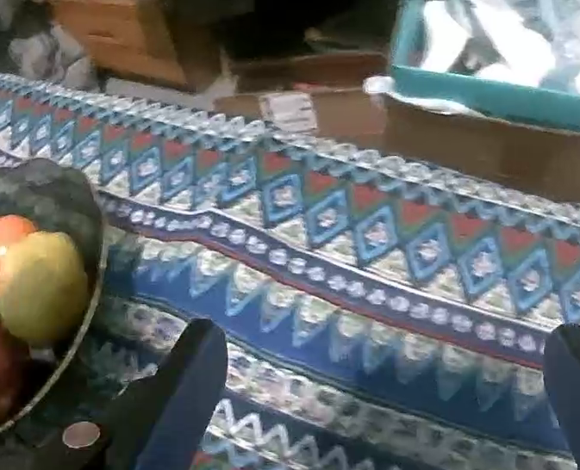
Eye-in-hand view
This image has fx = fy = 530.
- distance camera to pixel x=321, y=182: 37 centimetres
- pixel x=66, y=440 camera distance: 8 centimetres
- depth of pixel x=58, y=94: 49 centimetres
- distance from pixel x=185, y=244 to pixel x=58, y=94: 26 centimetres
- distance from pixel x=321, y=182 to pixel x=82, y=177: 18 centimetres
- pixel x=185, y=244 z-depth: 36 centimetres
